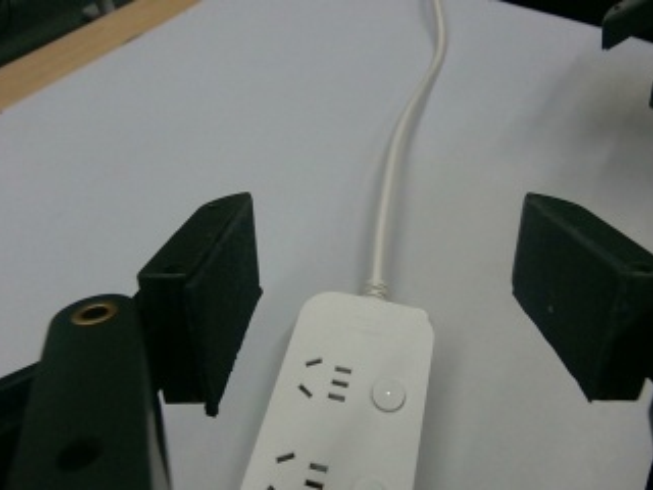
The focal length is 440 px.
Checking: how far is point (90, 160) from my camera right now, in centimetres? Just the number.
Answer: 34.5
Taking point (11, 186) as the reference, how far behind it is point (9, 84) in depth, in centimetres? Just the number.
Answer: 8.9
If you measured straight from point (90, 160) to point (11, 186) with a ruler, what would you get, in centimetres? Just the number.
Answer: 5.5
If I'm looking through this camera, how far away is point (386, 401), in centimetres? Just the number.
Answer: 19.6
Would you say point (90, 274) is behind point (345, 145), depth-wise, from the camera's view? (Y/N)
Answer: N
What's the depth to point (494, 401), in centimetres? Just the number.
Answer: 22.2
